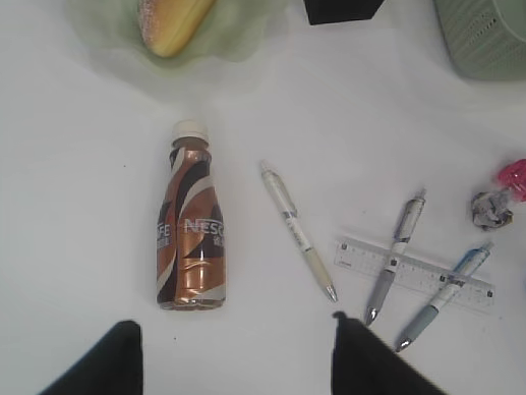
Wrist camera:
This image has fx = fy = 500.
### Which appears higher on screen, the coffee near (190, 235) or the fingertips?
the coffee near (190, 235)

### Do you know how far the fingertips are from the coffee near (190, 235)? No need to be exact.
~28 centimeters

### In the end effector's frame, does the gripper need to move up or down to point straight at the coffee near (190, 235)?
down

